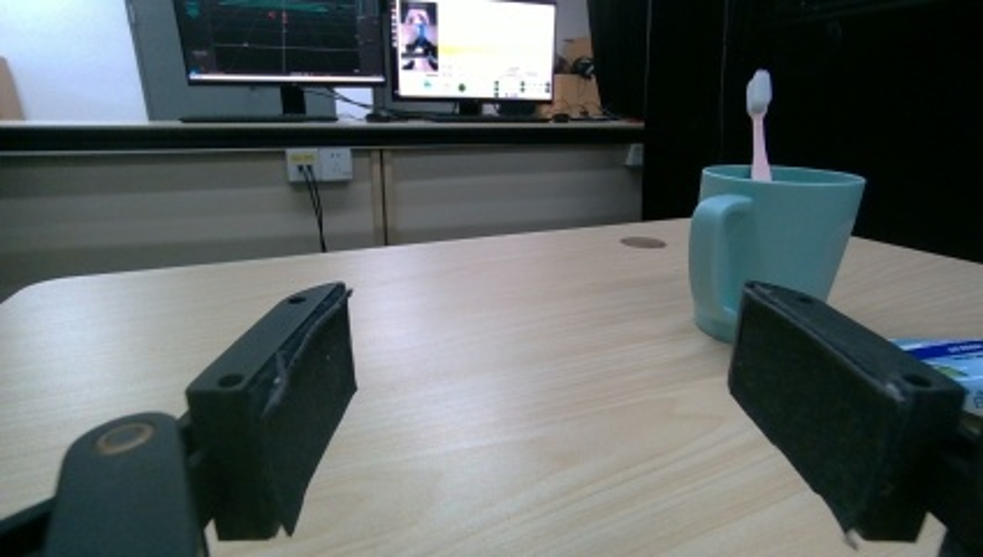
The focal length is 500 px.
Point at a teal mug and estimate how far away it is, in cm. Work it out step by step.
Location: (773, 226)
Opposite edges: (689, 251), (840, 257)
Size in the image = √((840 - 689)² + (257 - 251)²) = 151 px
Physical size ≈ 8.7 cm
Depth = focal length · physical size / size in the image = 500 · 8.7 / 151 = 28.8 cm
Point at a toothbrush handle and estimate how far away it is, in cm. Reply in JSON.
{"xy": [759, 163], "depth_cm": 32.9}
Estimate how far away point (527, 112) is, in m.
1.920
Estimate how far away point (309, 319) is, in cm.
8.5
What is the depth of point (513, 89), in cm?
178.0
